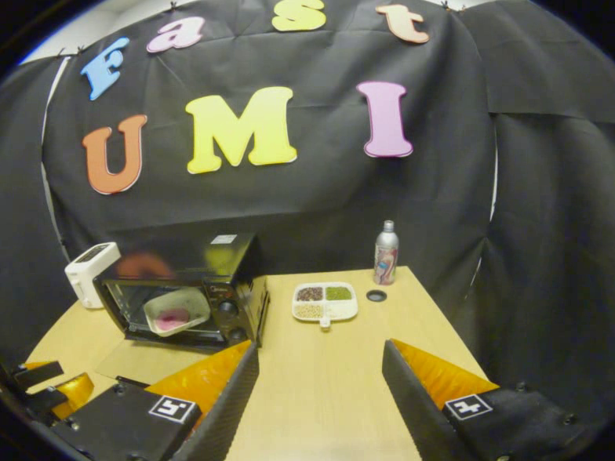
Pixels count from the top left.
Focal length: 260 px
Operator: What's the difference between how far point (479, 335) is and how far the plate at (174, 311) is from the camera? Answer in cm. Leave out the unit.
Robot: 30
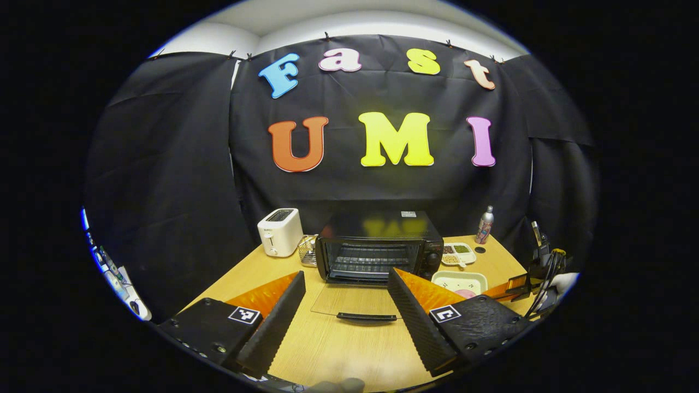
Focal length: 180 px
Operator: What's the difference between how far point (335, 143) is and how far point (323, 273) is from the camera? Answer in cm. Leave out the unit.
Robot: 30
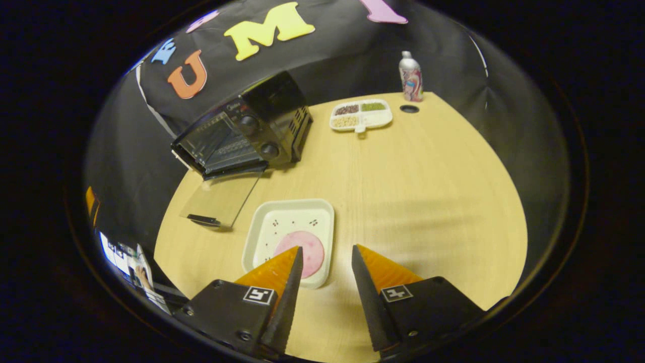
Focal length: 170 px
Operator: What's the difference between how far the white square tray at (267, 224) is and how far the round pink food at (312, 253) is from the camera? Answer in cm. Leave out the unit.
Robot: 6
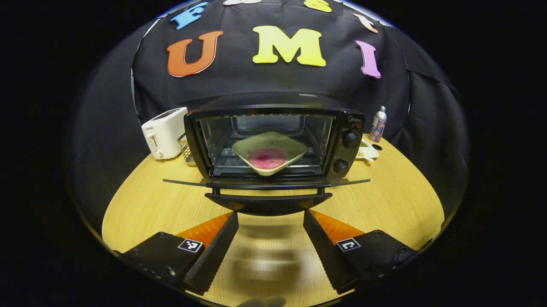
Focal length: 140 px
Operator: What's the difference between how far point (247, 81) is and how far point (286, 103) is from the camera? Answer in cm. Leave out the unit.
Robot: 29
